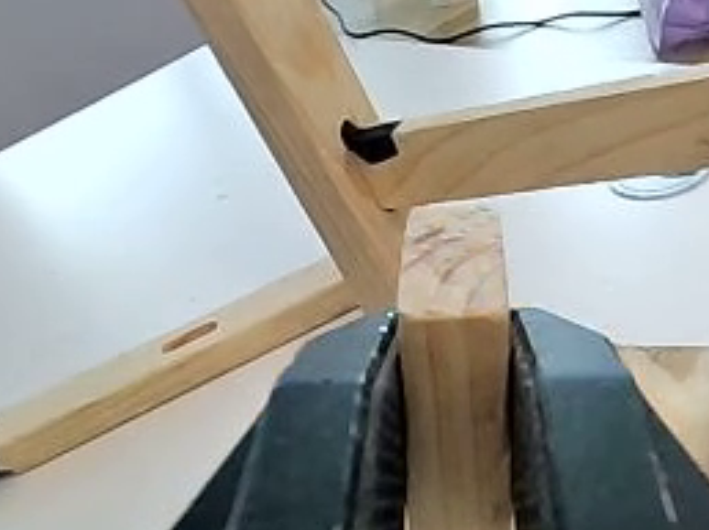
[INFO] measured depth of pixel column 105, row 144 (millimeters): 861
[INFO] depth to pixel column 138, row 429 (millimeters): 431
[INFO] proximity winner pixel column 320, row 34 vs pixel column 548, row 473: pixel column 548, row 473
